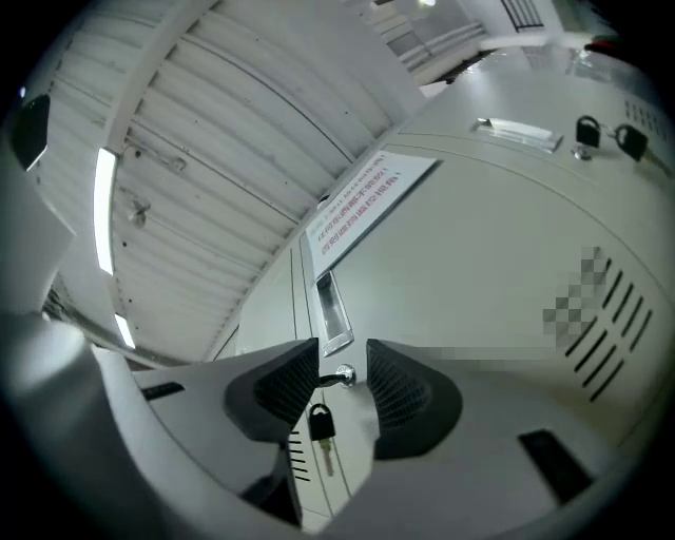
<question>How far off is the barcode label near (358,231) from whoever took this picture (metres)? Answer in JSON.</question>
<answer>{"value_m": null}</answer>
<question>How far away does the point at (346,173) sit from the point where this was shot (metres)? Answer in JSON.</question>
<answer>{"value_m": 1.24}</answer>
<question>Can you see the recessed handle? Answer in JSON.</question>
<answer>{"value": true}</answer>
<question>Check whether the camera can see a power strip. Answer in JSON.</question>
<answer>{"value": false}</answer>
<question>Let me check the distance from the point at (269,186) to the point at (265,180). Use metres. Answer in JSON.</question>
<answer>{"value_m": 0.06}</answer>
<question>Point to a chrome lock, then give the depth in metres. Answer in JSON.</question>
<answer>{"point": [349, 373], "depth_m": 0.12}</answer>
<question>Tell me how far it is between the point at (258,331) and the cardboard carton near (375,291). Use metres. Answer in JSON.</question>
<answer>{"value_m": null}</answer>
